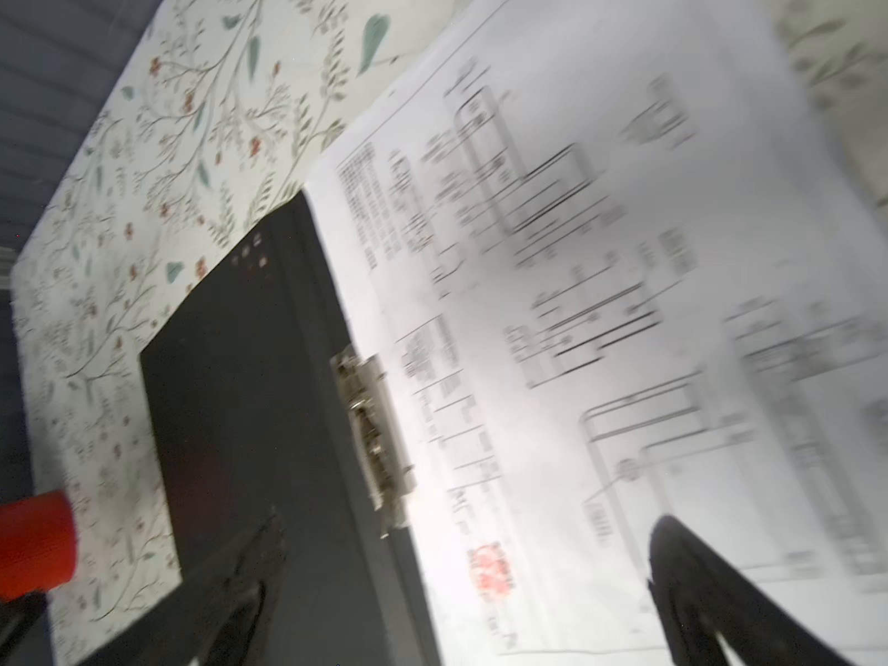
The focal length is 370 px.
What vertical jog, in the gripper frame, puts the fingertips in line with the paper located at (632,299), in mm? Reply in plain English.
In the end effector's frame, the paper located at (632,299)'s up/down displacement from the approach line is 30 millimetres up.
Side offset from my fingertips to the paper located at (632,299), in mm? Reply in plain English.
The lateral move that lines the hand up with the paper located at (632,299) is 67 millimetres right.
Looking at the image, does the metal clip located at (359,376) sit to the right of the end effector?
No.
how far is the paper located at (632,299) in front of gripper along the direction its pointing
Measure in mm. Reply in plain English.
The forward distance from the fingertips along the approach axis to the paper located at (632,299) is 74 millimetres.
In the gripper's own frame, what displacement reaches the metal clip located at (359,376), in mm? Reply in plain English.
The hand-frame displacement from the fingertips to the metal clip located at (359,376) is 60 millimetres left, 32 millimetres down and 117 millimetres forward.
